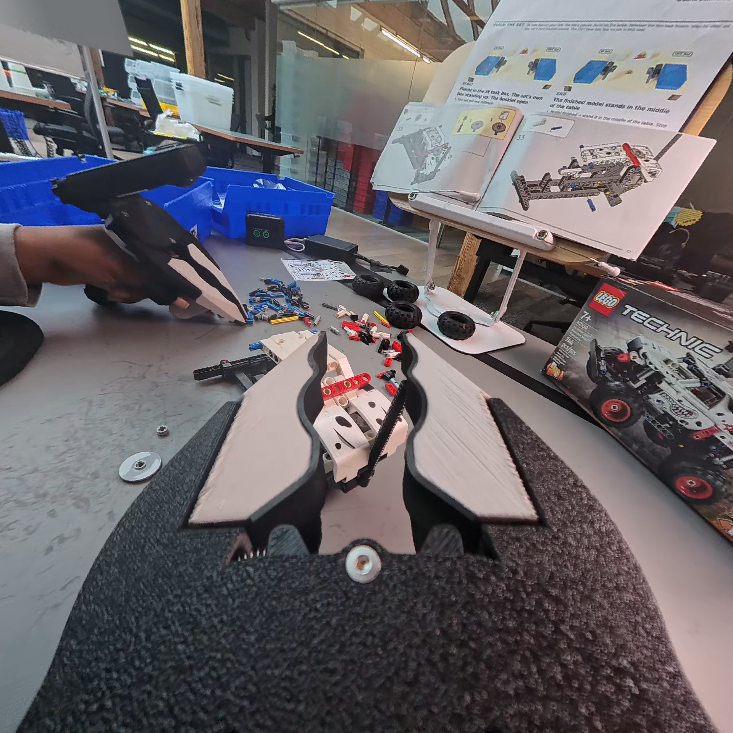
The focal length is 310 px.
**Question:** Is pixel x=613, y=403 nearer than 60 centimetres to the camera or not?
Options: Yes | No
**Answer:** Yes

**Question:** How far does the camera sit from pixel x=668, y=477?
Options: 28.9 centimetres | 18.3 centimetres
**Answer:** 28.9 centimetres

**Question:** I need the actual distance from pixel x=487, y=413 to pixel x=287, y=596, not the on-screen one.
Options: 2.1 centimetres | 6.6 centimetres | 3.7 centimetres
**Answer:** 6.6 centimetres

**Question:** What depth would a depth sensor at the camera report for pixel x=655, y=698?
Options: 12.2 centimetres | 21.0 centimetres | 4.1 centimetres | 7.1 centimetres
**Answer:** 4.1 centimetres

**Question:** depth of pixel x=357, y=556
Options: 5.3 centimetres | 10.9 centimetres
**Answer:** 5.3 centimetres

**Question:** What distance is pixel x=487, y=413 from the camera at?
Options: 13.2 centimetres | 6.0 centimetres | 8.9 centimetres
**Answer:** 8.9 centimetres

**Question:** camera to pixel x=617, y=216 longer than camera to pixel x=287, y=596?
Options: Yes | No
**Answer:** Yes

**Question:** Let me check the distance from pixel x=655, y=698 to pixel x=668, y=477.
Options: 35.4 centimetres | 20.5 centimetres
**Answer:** 35.4 centimetres

